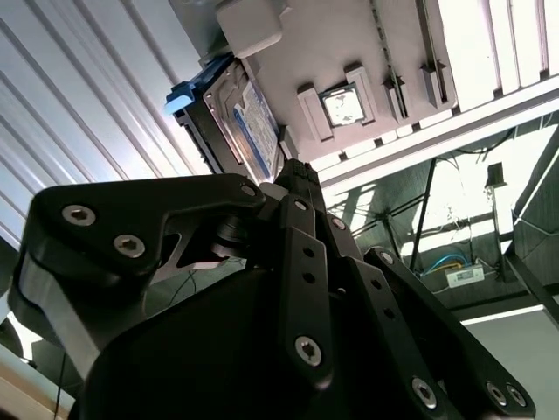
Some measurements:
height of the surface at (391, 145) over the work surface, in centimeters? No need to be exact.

It's 0 centimetres up.

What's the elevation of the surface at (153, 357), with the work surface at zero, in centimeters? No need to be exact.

It's 32 centimetres up.

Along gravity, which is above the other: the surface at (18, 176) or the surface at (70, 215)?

It's the surface at (70, 215).

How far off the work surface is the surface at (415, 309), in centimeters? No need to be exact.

It's 28 centimetres up.

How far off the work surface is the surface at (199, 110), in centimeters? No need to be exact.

It's 16 centimetres up.

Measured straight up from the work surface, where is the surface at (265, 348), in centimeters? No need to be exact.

It's 31 centimetres up.

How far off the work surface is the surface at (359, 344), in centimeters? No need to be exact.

It's 30 centimetres up.

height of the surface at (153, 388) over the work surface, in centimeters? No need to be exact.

It's 32 centimetres up.

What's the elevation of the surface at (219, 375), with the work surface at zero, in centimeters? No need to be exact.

It's 32 centimetres up.

